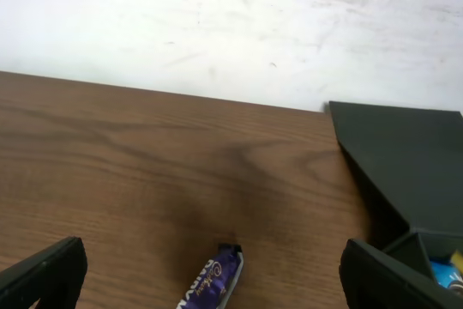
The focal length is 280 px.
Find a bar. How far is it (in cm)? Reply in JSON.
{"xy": [213, 279], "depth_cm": 24.7}
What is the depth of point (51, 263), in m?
0.077
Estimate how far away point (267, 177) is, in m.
0.345
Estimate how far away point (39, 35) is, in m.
0.429
